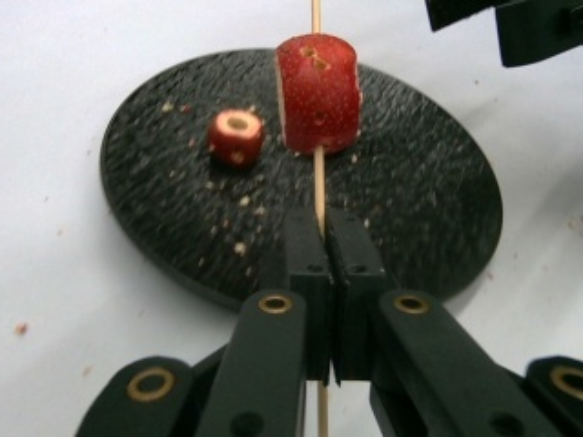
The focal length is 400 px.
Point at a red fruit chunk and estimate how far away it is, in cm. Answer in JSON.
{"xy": [317, 79], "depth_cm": 8.4}
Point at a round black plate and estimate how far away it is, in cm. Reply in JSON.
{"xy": [199, 210], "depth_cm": 18.6}
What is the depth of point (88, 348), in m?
0.151
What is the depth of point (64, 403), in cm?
13.7
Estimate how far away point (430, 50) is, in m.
0.364
